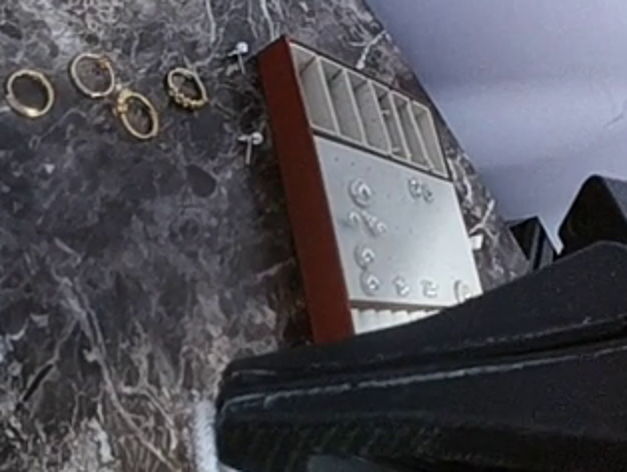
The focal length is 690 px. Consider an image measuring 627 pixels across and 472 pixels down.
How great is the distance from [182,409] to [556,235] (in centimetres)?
50.1

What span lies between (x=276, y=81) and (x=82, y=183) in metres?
0.14

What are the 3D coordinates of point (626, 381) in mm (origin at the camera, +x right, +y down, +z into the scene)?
(51, 23, 101)

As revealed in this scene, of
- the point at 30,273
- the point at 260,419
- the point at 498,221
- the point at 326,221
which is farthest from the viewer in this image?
the point at 498,221

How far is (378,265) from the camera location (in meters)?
0.35

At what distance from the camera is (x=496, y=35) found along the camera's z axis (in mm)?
575

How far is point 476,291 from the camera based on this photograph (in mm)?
429

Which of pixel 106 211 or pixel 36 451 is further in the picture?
pixel 106 211

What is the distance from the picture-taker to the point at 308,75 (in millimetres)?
373

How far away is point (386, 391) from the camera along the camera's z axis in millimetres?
106

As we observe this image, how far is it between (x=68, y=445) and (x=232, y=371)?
0.13m

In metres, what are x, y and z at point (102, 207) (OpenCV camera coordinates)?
(-0.082, -0.011, 0.258)

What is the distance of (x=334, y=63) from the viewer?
395mm

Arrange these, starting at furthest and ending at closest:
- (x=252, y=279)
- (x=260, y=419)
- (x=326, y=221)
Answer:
1. (x=326, y=221)
2. (x=252, y=279)
3. (x=260, y=419)

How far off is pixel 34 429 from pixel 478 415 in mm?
158

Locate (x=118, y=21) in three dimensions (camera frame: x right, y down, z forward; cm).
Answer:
(-8.9, -10.1, 30.1)

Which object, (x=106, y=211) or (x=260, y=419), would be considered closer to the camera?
(x=260, y=419)

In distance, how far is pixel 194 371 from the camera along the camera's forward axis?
10.41 inches

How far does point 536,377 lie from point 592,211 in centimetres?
5.2

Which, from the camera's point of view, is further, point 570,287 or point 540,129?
point 540,129

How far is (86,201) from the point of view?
0.828ft

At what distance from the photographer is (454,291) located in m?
0.41

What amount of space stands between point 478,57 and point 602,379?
532mm
